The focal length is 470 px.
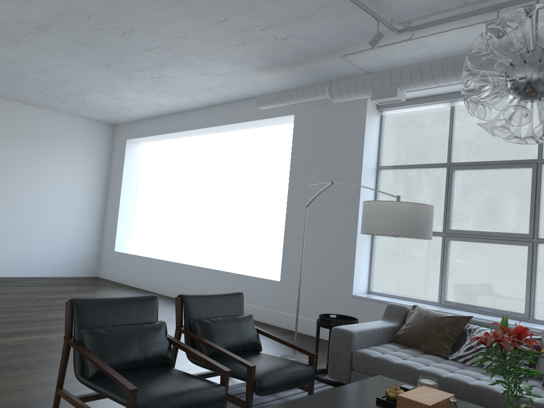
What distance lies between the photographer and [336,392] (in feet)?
8.22

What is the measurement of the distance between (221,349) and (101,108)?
6.66m

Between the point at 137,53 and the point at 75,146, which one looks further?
the point at 75,146

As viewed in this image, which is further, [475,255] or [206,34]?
[475,255]

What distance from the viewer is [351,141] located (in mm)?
5760

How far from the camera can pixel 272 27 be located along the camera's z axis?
4.62 meters

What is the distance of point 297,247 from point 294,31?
8.98 feet

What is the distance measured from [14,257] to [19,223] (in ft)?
2.11

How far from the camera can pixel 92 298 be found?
3094 mm

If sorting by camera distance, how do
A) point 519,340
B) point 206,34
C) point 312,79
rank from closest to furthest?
point 519,340 → point 206,34 → point 312,79

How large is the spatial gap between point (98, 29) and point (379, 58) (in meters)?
3.04

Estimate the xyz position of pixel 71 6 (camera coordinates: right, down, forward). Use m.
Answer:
(-1.93, -1.90, 4.53)

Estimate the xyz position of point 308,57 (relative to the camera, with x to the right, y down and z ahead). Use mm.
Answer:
(409, -1647, 5301)

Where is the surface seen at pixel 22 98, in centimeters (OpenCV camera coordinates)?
(-444, -188, 836)

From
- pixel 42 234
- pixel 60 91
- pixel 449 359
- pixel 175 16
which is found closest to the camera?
pixel 449 359

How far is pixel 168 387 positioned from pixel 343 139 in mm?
3979

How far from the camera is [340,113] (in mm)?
5920

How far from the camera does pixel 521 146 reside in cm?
1830

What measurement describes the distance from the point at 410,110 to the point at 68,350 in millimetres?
4418

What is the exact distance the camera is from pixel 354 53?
5050mm

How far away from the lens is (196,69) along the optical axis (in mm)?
6028

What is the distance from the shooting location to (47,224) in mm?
9122
